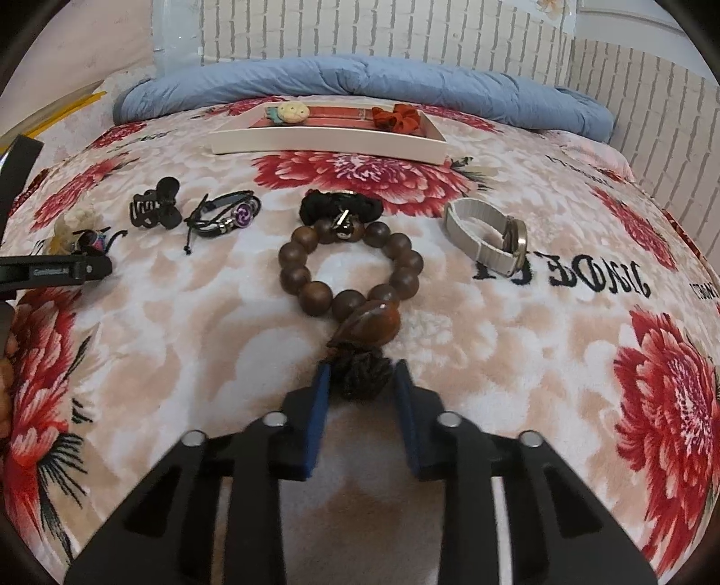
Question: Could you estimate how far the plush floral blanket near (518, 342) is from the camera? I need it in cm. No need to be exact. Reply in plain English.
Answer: From the viewpoint of this photo, the plush floral blanket near (518, 342) is 15 cm away.

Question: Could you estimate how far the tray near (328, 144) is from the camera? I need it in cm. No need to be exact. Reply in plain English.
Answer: From the viewpoint of this photo, the tray near (328, 144) is 32 cm away.

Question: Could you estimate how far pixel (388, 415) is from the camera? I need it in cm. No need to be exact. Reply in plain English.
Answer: From the viewpoint of this photo, pixel (388, 415) is 11 cm away.

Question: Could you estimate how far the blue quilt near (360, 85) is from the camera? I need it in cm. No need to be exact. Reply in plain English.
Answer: From the viewpoint of this photo, the blue quilt near (360, 85) is 68 cm away.

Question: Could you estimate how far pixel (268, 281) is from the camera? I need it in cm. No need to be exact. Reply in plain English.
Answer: From the viewpoint of this photo, pixel (268, 281) is 17 cm away.

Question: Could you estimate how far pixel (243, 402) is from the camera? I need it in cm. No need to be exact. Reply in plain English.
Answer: From the viewpoint of this photo, pixel (243, 402) is 11 cm away.

